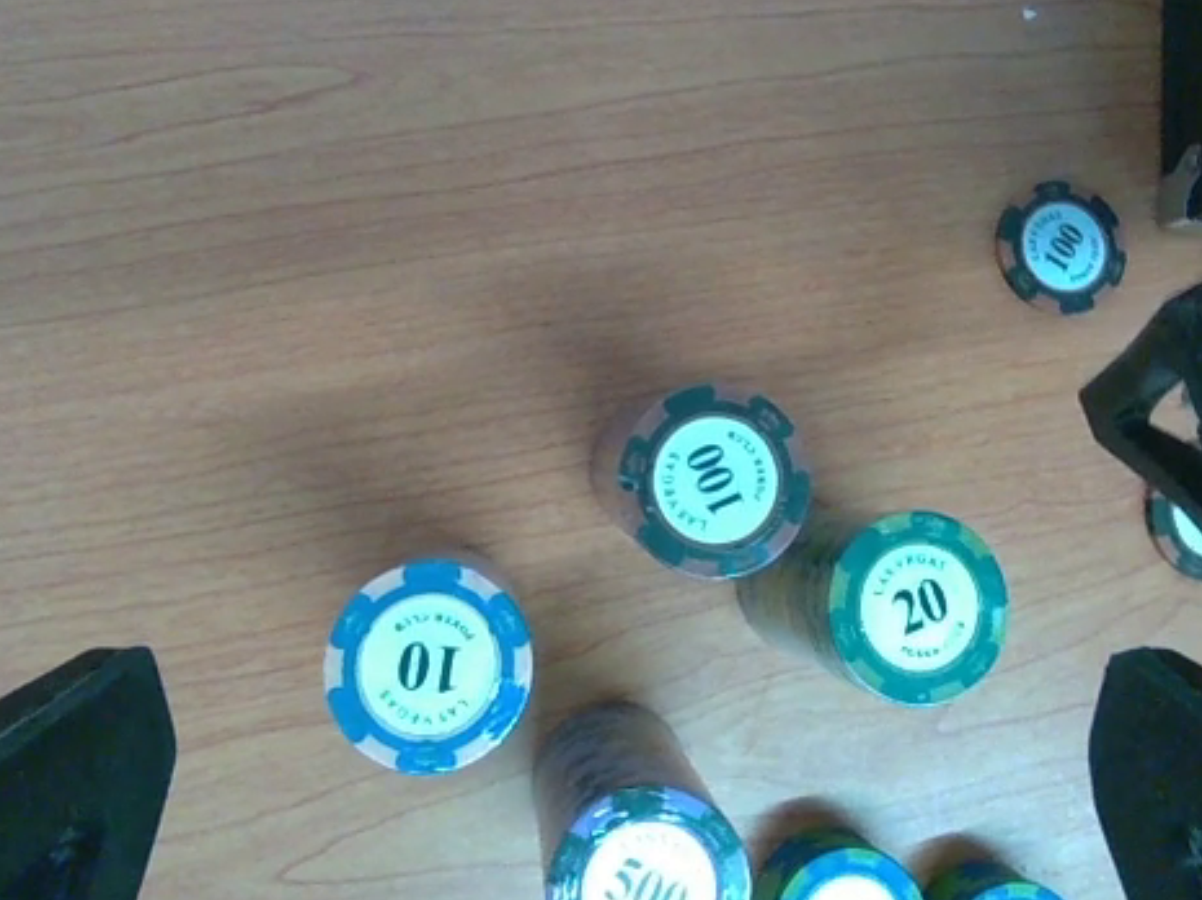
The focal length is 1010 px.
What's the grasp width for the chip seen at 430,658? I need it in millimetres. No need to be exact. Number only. 39
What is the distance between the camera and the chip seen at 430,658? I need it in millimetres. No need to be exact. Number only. 194
